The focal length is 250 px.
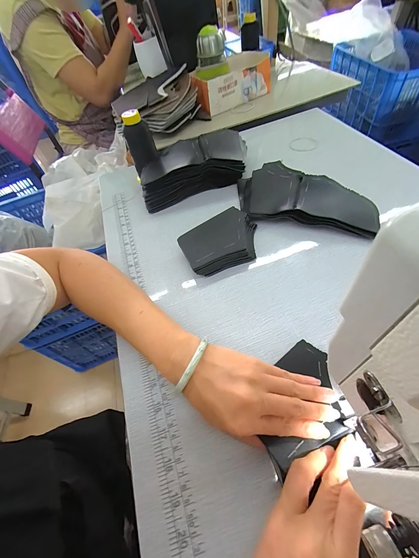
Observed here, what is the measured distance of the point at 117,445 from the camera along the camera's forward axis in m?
0.375

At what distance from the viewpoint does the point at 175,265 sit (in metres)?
0.369

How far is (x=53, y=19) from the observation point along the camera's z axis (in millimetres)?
750

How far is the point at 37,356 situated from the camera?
3.788 feet

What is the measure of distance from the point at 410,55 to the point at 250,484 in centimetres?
193.7

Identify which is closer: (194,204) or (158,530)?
(158,530)

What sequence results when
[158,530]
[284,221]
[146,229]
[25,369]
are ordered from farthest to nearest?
[25,369]
[146,229]
[284,221]
[158,530]

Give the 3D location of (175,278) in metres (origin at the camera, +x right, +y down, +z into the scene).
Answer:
(-0.048, 0.000, 0.354)

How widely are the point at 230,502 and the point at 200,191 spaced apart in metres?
0.429

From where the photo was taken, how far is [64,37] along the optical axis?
75.5cm

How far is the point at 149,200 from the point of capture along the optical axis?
0.431 metres

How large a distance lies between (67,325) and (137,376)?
26.26 inches

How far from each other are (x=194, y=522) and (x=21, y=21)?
1208mm

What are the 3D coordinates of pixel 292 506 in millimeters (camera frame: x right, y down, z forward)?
(57, 157, 171)

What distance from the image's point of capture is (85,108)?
904 millimetres

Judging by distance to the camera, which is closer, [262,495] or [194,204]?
[262,495]

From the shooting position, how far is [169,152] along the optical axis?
1.490 feet

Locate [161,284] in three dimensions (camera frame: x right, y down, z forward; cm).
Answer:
(-6.8, 0.8, 35.0)

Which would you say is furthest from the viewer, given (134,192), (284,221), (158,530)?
(134,192)

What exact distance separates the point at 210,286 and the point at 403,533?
0.268 m

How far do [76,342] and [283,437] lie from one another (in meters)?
0.880

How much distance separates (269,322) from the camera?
0.298 metres
